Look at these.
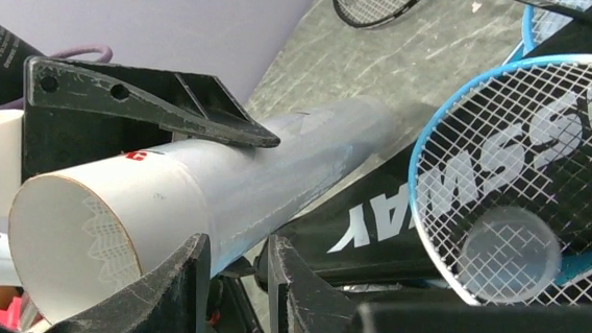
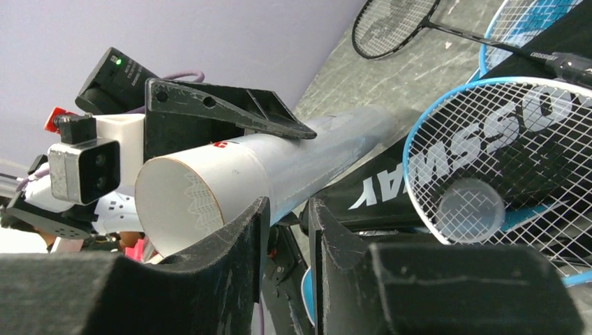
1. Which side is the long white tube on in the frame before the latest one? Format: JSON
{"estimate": "left"}
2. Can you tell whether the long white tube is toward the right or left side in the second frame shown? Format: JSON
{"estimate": "left"}
